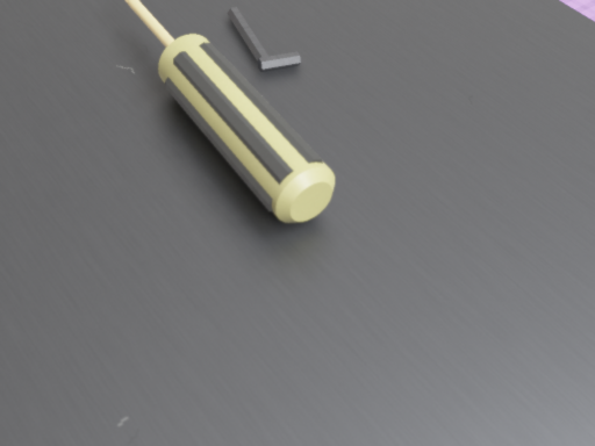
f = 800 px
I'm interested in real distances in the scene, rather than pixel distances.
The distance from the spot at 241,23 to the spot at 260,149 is 9.1 centimetres.
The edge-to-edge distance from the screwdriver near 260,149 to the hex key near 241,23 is 1.8 centimetres.
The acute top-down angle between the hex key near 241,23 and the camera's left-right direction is 67 degrees.
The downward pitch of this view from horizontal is 46 degrees.
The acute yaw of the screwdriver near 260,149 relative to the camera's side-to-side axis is 57 degrees.
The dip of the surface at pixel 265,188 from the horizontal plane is 67 degrees.
